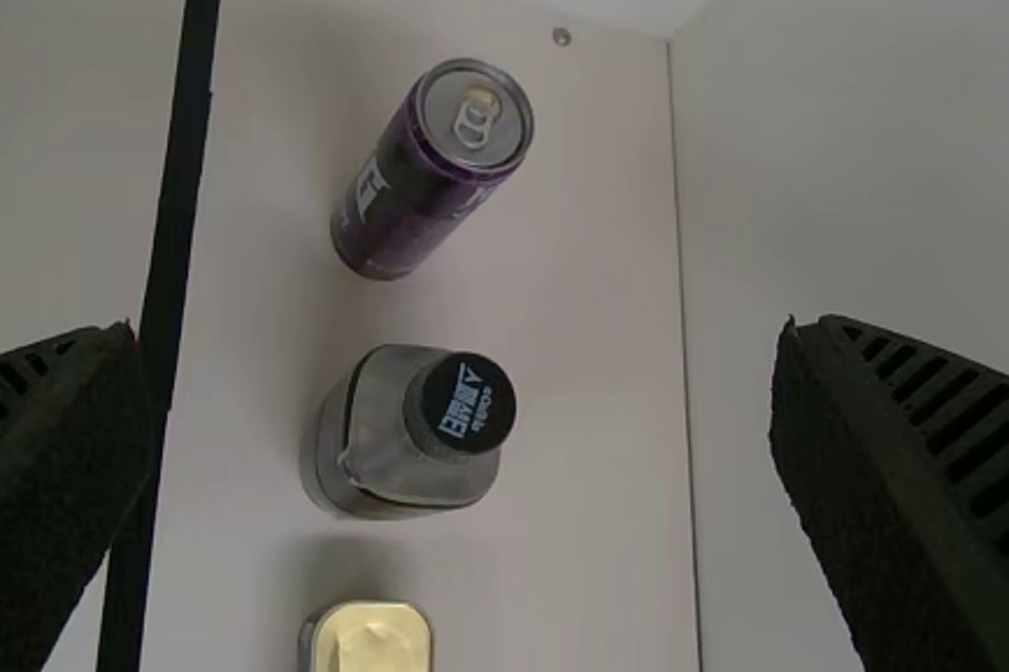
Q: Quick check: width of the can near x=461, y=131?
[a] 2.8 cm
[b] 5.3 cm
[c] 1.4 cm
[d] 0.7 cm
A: b
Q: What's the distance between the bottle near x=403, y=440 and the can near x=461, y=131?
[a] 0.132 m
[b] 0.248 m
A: a
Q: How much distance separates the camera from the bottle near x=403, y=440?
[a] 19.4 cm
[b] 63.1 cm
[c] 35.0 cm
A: c
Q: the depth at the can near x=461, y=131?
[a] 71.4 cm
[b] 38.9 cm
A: b
